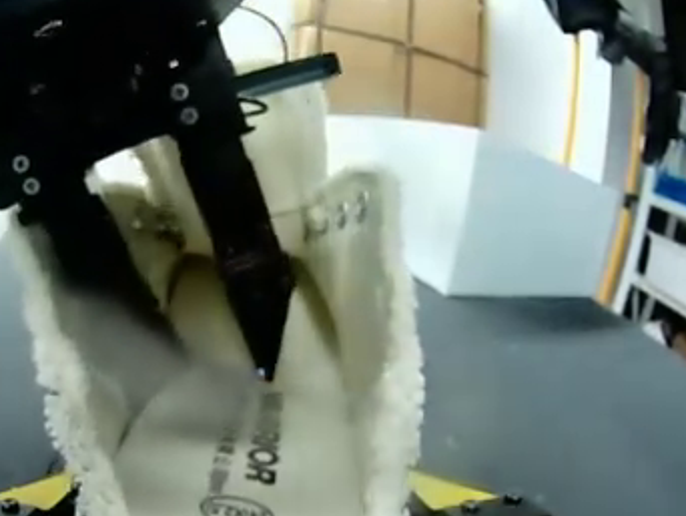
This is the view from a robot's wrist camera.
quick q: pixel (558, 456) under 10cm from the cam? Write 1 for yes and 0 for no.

0

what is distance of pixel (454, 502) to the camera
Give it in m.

0.081

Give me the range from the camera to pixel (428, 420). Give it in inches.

7.0

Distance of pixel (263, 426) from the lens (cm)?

11.4

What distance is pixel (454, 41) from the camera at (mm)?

1513

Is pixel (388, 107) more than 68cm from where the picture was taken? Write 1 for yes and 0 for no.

1

